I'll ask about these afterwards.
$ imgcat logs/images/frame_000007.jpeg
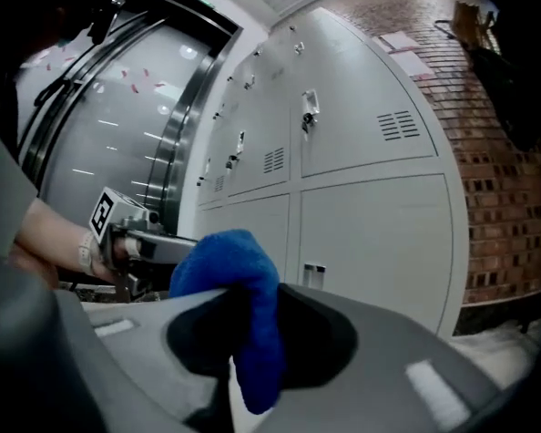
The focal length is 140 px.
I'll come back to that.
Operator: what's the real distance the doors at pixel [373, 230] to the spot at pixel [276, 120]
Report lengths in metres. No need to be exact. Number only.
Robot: 0.39
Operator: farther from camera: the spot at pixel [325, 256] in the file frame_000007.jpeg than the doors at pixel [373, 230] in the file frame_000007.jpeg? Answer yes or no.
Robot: Yes
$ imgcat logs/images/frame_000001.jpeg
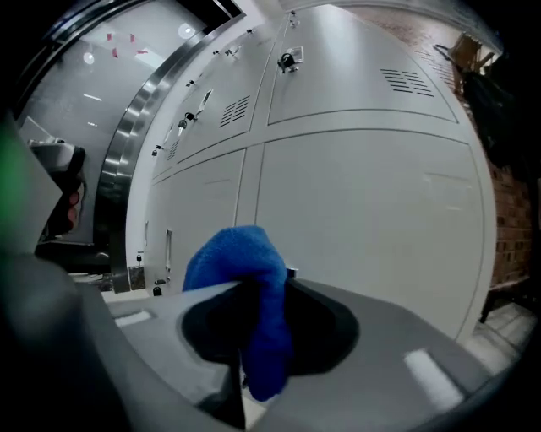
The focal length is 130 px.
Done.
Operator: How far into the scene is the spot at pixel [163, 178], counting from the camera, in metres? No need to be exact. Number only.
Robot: 0.34
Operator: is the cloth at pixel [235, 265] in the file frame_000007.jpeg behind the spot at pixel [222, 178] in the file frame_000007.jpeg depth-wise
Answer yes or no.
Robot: No
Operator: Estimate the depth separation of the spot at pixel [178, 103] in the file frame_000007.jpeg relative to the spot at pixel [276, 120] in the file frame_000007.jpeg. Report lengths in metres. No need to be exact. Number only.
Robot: 0.36
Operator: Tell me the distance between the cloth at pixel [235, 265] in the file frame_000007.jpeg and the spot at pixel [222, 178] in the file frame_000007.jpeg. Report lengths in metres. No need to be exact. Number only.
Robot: 0.52
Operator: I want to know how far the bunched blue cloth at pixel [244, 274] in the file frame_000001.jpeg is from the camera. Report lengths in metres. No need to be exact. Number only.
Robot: 0.09
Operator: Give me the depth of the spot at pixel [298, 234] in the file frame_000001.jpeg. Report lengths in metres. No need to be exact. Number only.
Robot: 0.12
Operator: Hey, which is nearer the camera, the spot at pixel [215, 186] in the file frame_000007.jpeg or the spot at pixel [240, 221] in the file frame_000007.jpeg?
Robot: spot at pixel [240, 221] in the file frame_000007.jpeg
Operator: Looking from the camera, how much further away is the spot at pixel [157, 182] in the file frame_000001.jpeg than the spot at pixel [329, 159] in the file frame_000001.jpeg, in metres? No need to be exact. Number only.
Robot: 0.26
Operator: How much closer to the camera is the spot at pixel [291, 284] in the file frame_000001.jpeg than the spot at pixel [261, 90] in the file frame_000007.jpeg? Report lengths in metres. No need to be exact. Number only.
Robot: 0.38
